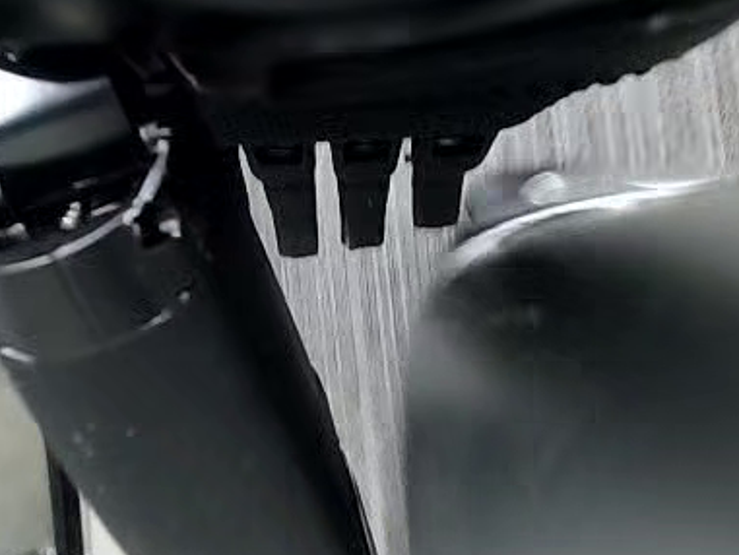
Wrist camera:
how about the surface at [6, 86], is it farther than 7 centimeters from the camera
No.
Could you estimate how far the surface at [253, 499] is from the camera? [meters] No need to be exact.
About 0.08 meters.
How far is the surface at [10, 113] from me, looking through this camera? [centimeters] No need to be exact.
About 6 centimeters.
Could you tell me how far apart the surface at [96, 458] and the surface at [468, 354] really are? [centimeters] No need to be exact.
About 10 centimeters.
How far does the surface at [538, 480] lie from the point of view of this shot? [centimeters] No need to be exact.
About 13 centimeters.
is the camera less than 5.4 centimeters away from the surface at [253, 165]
No.
